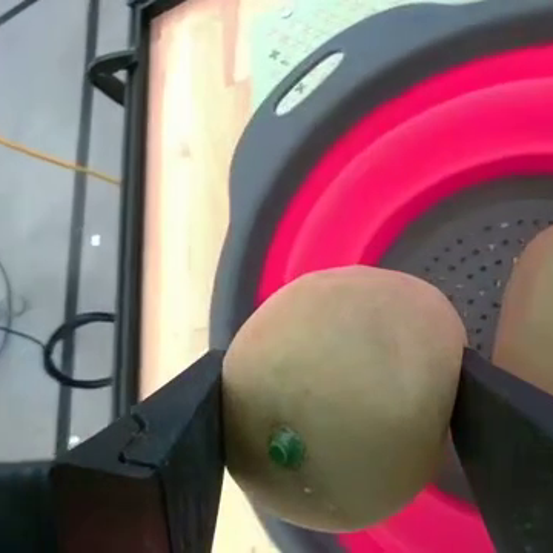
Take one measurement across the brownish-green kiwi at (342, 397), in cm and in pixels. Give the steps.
Actual size ≈ 4.2 cm
Edge pixels: (223, 376), (448, 417)
Size in the image = √((448 − 223)² + (417 − 376)²) = 229 px
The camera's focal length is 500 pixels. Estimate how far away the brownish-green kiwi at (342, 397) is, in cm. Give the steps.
Distance from the camera = focal length × actual size / size in the image = 500 × 4.2 / 229 = 9.2 cm
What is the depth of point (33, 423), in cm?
181.8
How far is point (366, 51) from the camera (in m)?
0.179
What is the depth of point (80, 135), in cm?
213.3
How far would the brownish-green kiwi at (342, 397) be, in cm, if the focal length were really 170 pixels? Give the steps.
Distance from the camera = focal length × actual size / size in the image = 170 × 4.2 / 229 = 3.1 cm
